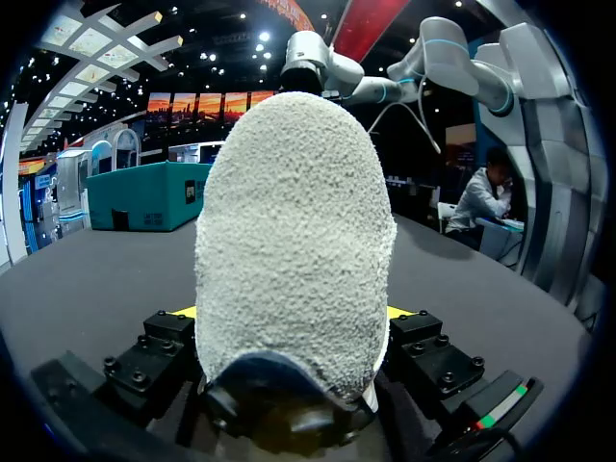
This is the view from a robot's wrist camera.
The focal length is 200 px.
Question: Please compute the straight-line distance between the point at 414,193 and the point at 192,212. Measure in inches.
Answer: 109.9 in

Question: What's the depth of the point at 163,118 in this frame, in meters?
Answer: The point at 163,118 sits about 4.013 m away.

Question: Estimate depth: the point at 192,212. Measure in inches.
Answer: It's about 17.7 in away.

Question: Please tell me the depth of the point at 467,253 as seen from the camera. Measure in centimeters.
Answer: 28.6 cm or so.

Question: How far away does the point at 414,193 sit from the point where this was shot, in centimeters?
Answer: It's roughly 249.6 cm from the lens.

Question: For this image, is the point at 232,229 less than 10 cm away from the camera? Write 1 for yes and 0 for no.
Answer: 1

